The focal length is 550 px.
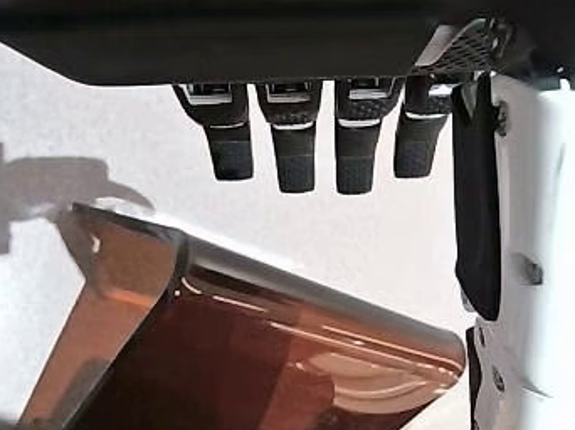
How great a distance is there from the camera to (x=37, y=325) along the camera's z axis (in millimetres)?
585

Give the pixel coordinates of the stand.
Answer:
(221, 398)

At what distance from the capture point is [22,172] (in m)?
0.581

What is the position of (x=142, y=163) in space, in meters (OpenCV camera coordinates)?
(-0.170, -0.060, 0.651)

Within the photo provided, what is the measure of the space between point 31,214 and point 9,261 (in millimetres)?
52

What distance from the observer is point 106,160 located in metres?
0.628

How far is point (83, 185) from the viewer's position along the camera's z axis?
24.16 inches

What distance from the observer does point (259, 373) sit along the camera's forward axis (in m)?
0.380

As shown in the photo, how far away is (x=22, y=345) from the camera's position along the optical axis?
57.7 centimetres

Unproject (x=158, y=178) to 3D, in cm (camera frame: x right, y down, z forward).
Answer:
(-15.3, -4.3, 66.2)

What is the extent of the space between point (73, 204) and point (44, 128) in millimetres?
84

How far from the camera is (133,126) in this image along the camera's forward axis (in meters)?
0.647

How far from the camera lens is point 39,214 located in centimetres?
58.8
